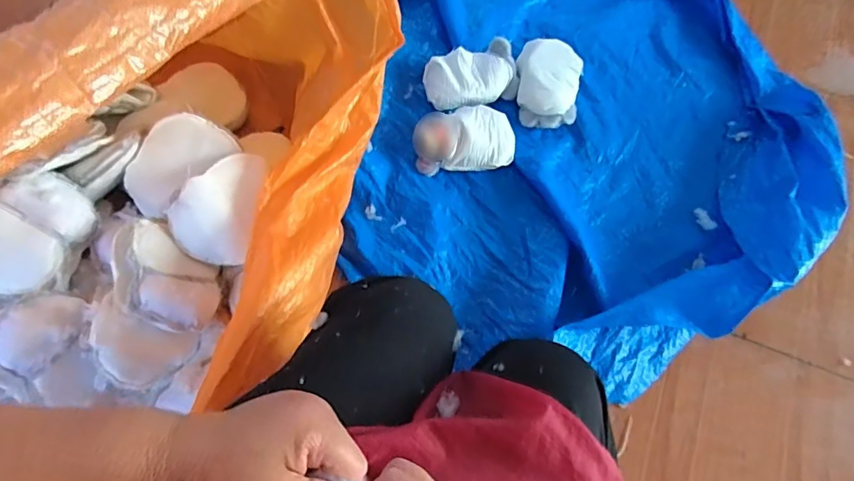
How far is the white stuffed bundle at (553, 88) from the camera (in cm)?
96.9
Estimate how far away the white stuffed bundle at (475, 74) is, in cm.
97.0
